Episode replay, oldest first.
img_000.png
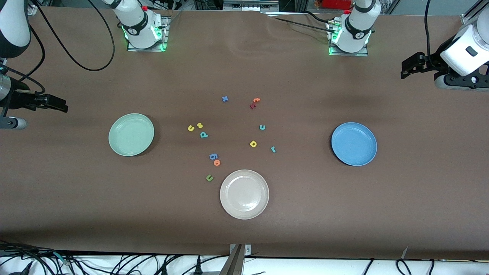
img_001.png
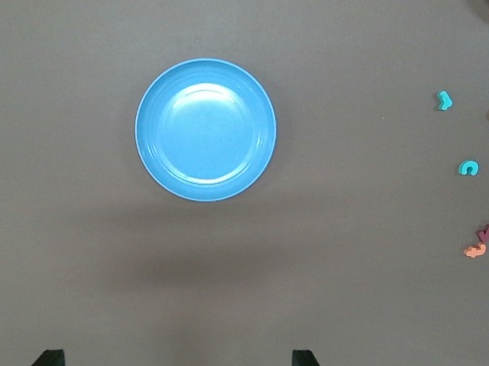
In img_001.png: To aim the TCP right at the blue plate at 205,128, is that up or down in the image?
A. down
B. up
B
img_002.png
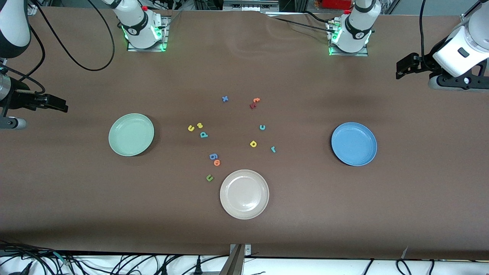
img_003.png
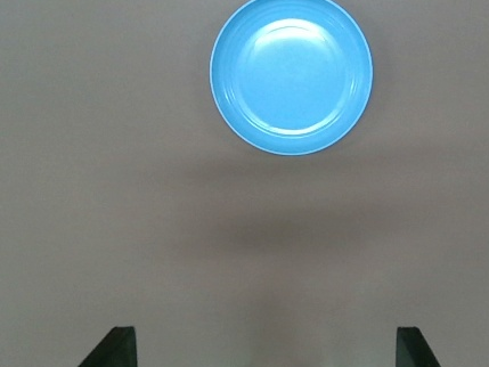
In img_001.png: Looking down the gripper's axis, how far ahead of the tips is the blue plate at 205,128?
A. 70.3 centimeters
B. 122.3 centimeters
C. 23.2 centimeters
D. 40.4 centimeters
D
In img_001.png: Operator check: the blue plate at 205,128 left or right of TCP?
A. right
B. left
A
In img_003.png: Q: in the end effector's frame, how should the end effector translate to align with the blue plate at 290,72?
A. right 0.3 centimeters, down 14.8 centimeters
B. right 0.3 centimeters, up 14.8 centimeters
B
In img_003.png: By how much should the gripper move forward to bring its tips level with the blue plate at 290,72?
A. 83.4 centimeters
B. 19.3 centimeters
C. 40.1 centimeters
C
